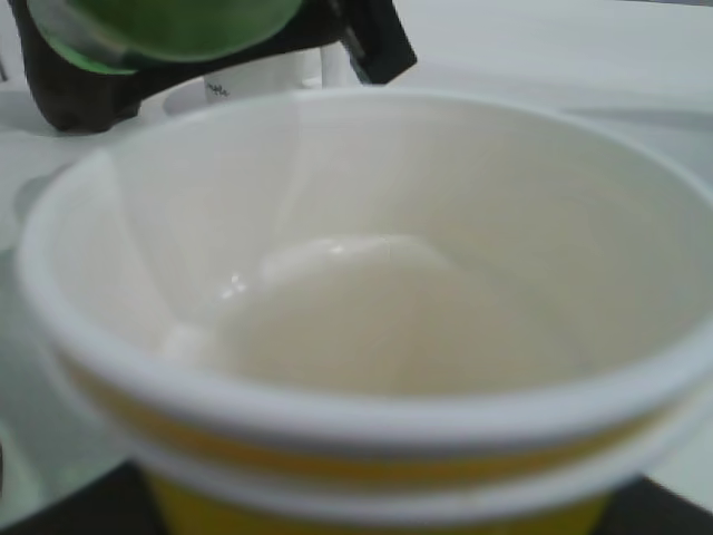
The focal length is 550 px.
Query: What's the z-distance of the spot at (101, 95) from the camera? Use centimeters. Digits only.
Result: 32.0
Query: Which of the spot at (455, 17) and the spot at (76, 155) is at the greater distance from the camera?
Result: spot at (455, 17)
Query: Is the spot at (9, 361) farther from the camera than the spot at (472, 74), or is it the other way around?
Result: spot at (472, 74)
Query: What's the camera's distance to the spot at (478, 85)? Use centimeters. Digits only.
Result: 38.4
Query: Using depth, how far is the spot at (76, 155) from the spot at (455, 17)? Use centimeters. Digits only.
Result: 35.4
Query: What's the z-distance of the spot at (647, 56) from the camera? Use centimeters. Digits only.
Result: 42.0
